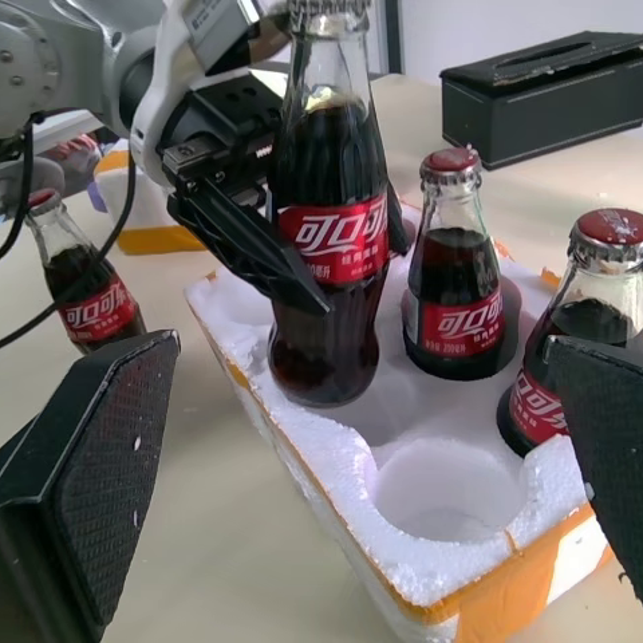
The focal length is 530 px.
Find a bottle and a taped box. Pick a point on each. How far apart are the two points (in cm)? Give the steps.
Bottle: at (327, 181), depth ≈ 18.7 cm
Taped box: at (468, 559), depth ≈ 18.5 cm
Difference across the image ≈ 14.1 cm
Depth difference = 18.7 - 18.5 = 0.2 cm
Total distance = √(difference across the image² + depth difference²) = √(14.1² + 0.2²) = 14.1 cm
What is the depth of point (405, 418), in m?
0.278
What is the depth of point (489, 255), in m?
0.265
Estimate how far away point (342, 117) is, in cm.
18.0
